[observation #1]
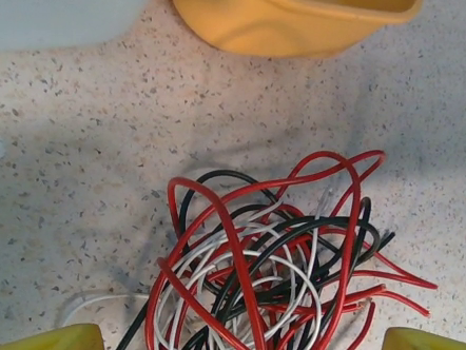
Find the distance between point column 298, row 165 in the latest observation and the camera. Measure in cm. 25.1 cm
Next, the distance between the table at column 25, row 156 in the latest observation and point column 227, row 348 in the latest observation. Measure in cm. 12.6 cm
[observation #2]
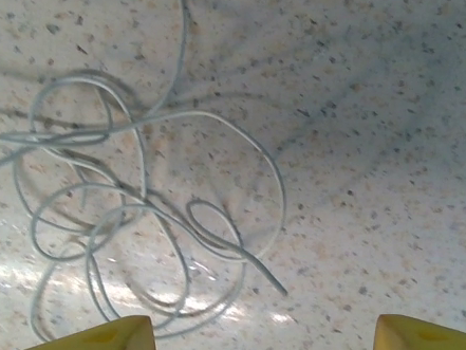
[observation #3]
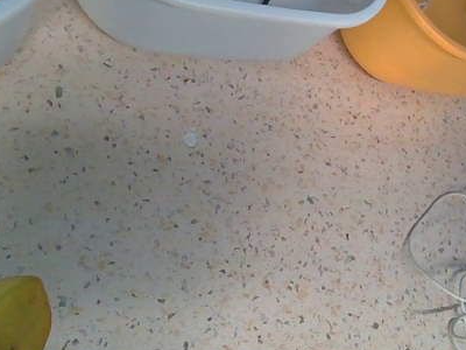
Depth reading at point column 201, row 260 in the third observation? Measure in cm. 21.2 cm
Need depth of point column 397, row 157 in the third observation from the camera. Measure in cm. 28.1 cm
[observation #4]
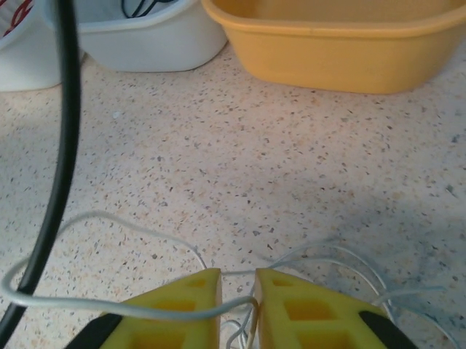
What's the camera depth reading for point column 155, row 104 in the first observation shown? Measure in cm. 22.2 cm
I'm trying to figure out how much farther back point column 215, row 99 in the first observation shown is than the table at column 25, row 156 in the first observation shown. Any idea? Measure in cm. 6.0 cm
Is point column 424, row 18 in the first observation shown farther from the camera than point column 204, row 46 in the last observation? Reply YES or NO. YES
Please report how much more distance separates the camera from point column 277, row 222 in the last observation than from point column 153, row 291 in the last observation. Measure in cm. 10.1 cm
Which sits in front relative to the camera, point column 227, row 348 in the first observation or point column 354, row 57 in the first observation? Point column 227, row 348 in the first observation
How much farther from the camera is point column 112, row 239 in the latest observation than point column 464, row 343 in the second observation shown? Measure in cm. 13.4 cm
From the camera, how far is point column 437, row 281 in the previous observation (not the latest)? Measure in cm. 26.7 cm
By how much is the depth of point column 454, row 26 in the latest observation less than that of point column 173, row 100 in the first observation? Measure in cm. 10.4 cm
